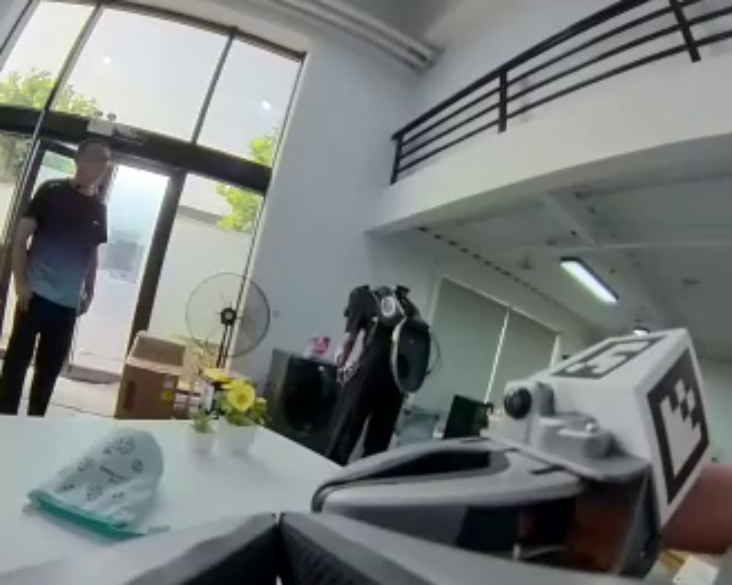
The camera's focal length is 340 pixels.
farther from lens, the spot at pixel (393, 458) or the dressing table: not in this picture
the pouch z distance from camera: 30 cm
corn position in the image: not in view
